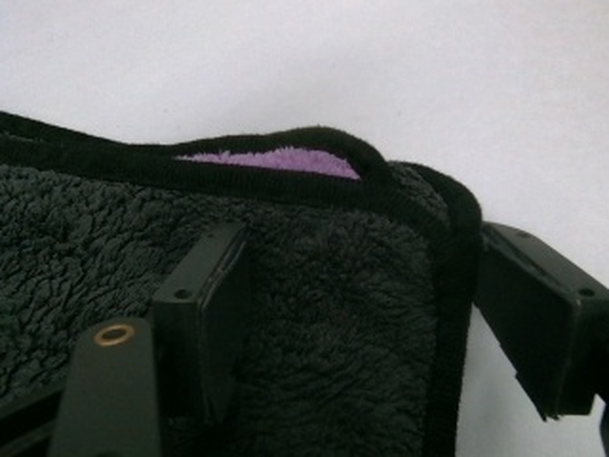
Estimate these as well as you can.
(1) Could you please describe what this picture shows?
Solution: A gripper with two dark fingers is positioned around the corner of a fluffy dark grey cloth with black edging and a bit of purple showing, on a white surface.
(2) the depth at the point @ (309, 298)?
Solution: around 0.089 m
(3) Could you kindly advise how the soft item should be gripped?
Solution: Pinch it gently by its edge
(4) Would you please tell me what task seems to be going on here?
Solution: Grasping or folding a cloth
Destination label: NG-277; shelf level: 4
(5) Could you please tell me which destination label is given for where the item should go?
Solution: NG-277
